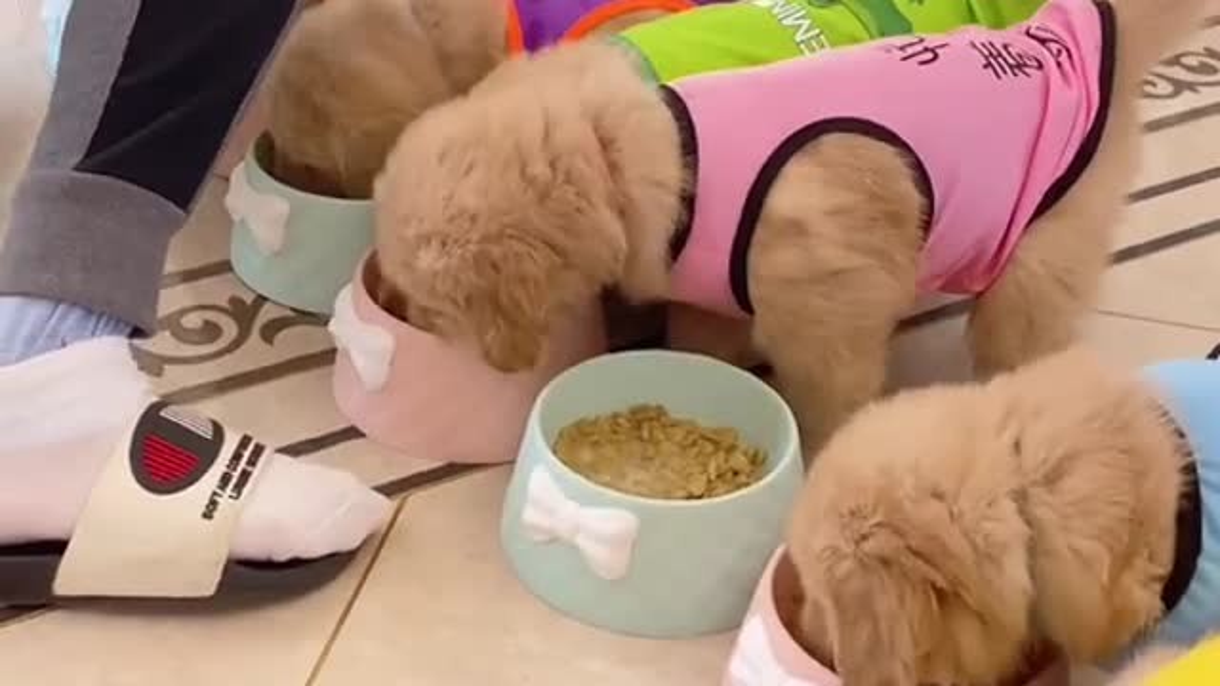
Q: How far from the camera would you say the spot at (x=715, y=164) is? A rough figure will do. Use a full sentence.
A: The depth of the spot at (x=715, y=164) is 1.6 meters.
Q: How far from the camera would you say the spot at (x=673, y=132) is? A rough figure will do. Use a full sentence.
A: The depth of the spot at (x=673, y=132) is 1.6 meters.
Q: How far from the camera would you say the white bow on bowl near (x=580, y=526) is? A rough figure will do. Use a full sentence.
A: The depth of the white bow on bowl near (x=580, y=526) is 1.5 meters.
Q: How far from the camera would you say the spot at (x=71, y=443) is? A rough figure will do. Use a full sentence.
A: The depth of the spot at (x=71, y=443) is 1.5 meters.
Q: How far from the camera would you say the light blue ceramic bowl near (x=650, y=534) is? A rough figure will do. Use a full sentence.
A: The depth of the light blue ceramic bowl near (x=650, y=534) is 1.5 meters.
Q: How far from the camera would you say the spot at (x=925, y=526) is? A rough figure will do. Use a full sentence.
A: The depth of the spot at (x=925, y=526) is 1.4 meters.
